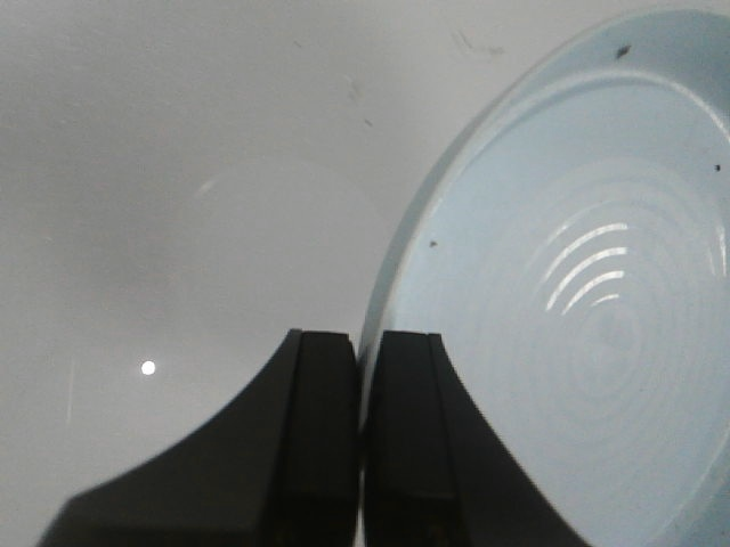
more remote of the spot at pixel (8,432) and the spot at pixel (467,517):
The spot at pixel (8,432)
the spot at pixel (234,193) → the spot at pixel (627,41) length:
17.4 cm
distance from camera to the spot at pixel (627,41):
14.0 cm
